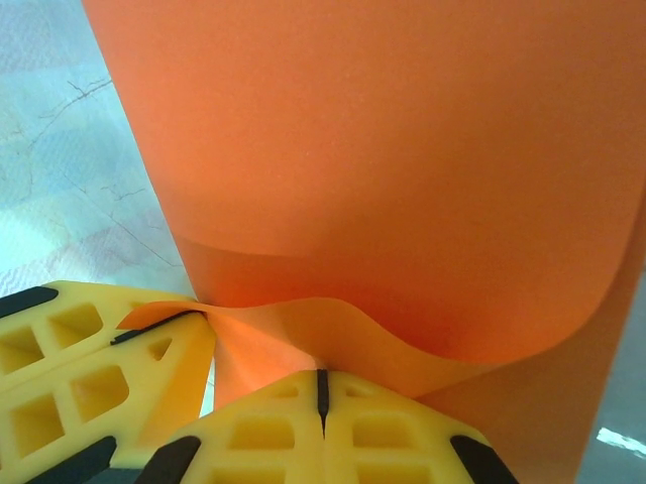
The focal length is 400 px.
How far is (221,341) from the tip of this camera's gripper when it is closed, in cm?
3.4

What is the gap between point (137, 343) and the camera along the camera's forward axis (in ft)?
0.30

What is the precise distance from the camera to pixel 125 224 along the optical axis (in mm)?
123

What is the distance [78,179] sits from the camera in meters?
0.13

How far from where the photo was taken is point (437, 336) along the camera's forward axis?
0.07 meters

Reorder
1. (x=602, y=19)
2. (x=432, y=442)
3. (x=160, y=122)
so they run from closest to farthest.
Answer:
(x=602, y=19) → (x=432, y=442) → (x=160, y=122)

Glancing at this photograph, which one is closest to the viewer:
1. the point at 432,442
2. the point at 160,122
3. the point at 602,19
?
the point at 602,19

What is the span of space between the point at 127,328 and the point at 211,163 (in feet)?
0.15

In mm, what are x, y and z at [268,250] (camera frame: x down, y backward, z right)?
(2, -84, -10)

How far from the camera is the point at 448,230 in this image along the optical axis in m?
0.06

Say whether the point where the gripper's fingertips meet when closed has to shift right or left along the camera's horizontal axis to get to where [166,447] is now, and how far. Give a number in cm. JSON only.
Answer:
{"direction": "left", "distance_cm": 2.5}

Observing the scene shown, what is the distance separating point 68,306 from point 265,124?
70 millimetres

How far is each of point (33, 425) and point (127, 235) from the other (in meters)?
0.06

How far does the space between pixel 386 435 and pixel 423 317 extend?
2.3 centimetres

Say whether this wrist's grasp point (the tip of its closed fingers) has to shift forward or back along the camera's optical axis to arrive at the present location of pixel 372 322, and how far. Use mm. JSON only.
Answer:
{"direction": "back", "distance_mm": 19}

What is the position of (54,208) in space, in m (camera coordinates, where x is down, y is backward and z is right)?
(-0.014, -0.157, -0.106)

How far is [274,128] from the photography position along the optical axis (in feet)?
0.22

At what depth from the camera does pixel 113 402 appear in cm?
8.8

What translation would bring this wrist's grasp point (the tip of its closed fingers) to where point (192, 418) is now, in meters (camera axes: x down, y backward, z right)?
(0.007, -0.002, -0.032)

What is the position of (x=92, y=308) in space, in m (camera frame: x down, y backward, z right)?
(0.016, -0.099, -0.057)

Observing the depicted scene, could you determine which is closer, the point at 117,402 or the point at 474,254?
the point at 474,254

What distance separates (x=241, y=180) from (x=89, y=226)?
94mm

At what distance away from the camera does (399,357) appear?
0.07 metres

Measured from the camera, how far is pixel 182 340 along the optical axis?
96mm

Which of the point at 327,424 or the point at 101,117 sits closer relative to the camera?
the point at 327,424

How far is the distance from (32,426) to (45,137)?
0.315ft
